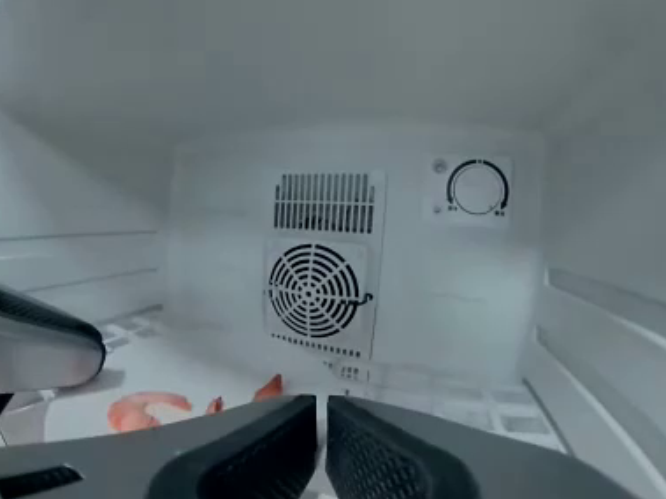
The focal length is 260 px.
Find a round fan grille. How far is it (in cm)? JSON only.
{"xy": [311, 283], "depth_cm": 21.8}
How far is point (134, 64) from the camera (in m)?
0.104
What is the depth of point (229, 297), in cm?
26.0
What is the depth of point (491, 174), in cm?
16.9
